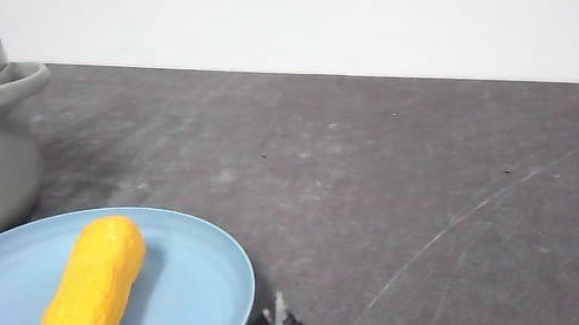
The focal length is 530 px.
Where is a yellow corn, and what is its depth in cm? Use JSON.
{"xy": [83, 315], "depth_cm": 27.4}
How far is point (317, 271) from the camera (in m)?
0.356
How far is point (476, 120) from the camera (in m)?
0.580
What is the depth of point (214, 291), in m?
0.333
